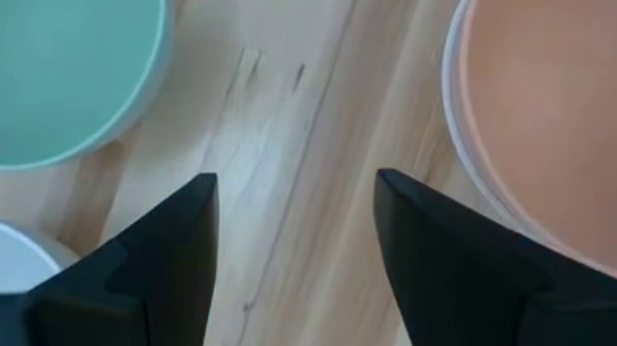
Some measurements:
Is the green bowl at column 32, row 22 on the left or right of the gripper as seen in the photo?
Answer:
Left.
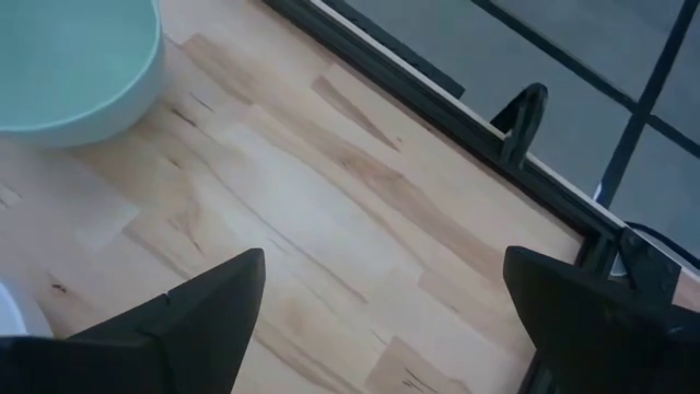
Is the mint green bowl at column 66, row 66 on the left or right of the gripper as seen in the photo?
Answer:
Left.
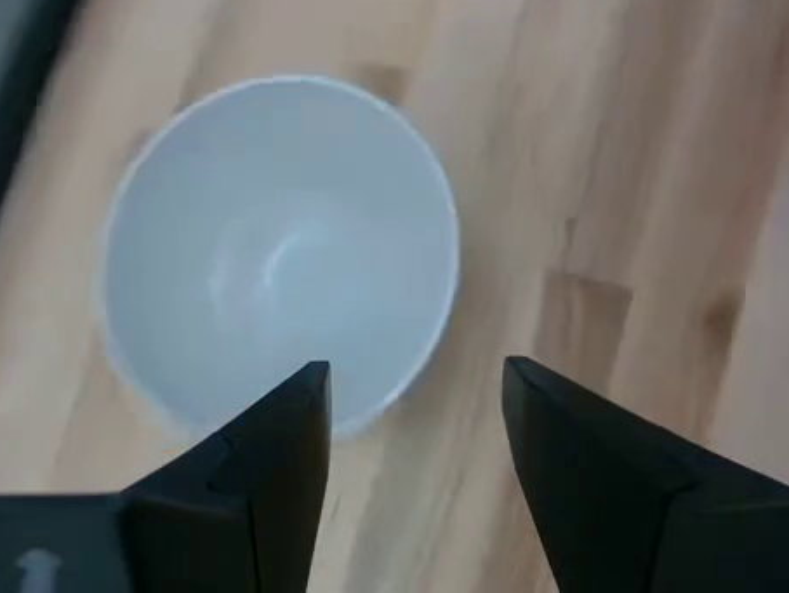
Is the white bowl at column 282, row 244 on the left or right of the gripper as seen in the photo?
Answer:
Left.
